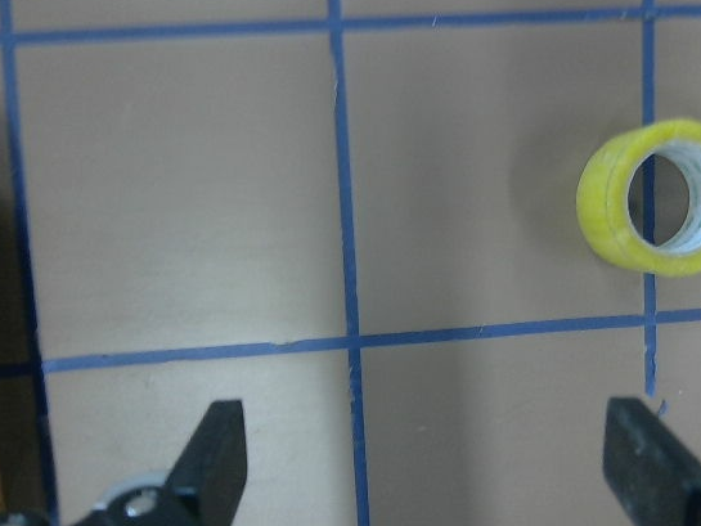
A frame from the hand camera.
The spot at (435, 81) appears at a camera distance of 45.2 cm.
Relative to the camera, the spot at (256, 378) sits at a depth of 47.1 cm.
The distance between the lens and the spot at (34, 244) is 45.9 cm.
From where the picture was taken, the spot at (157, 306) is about 46.5 cm away.
